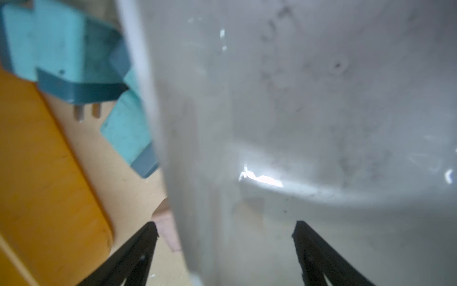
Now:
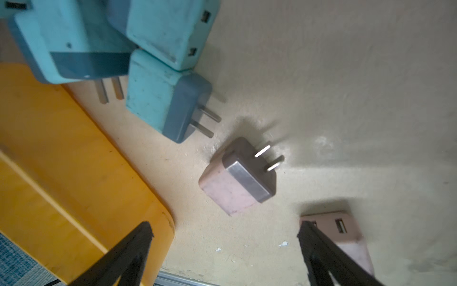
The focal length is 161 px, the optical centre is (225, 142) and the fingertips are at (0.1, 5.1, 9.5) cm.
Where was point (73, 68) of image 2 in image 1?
[59, 90]
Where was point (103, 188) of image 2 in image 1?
[43, 198]
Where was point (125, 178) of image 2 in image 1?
[72, 188]
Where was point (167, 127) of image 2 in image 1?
[136, 163]
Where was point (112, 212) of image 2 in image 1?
[45, 227]
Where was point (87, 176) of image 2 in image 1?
[28, 182]
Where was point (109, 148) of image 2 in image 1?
[63, 153]
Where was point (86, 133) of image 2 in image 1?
[43, 133]
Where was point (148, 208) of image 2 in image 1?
[88, 225]
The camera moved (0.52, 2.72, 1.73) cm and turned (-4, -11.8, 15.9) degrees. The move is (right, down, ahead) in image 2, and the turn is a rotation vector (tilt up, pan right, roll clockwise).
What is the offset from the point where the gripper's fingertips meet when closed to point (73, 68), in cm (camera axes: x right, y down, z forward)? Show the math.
Match in image 1: (59, 90)
Lens distortion: small
Corrected for the turn = (59, 90) rotated by (4, 11.8, -15.9) degrees = (107, 124)
Parallax in y = 124 - 68 = 56 px
Pixels from centre = 124 - 142 = -18 px
Depth = (focal length * move down - pixels from centre * move ahead) / parallax = (161 * 2.72 - (-18) * 1.73) / 56 = (437.92 - (-31.14)) / 56 = 469.06 / 56 = 8.4 cm
Right of the camera ~ -8.0 cm
Down from the camera ~ -3.6 cm
From the fingertips = (right, down, depth) - fingertips = (-8.0, -3.6, 8.4) - (0.1, 5.1, 9.5) = (-8.1, -8.7, -1.1) cm
Would closing now pinch that exact spot? no
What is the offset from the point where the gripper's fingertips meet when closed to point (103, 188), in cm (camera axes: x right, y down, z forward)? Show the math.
Match in image 1: (43, 198)
Lens distortion: small
Corrected for the turn = (43, 198) rotated by (4, 11.8, -15.9) degrees = (124, 212)
Parallax in y = 212 - 188 = 24 px
Pixels from centre = 212 - 142 = 70 px
Depth = (focal length * move down - pixels from centre * move ahead) / parallax = (161 * 2.72 - 70 * 1.73) / 24 = (437.92 - 121.1) / 24 = 316.82 / 24 = 13.2 cm
Right of the camera ~ -10.1 cm
Down from the camera ~ 3.6 cm
From the fingertips = (right, down, depth) - fingertips = (-10.1, 3.6, 13.2) - (0.1, 5.1, 9.5) = (-10.2, -1.5, 3.7) cm
Would closing now pinch that exact spot? no
